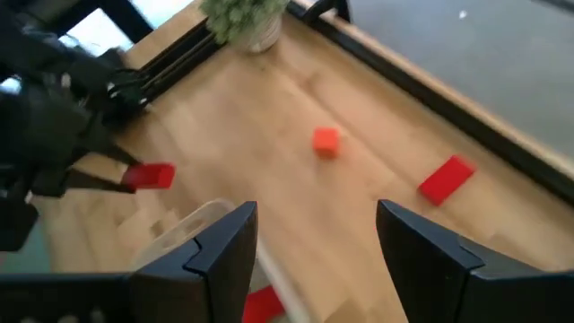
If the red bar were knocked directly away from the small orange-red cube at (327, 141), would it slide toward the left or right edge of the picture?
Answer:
right
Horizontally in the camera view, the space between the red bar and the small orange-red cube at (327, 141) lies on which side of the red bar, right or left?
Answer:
left
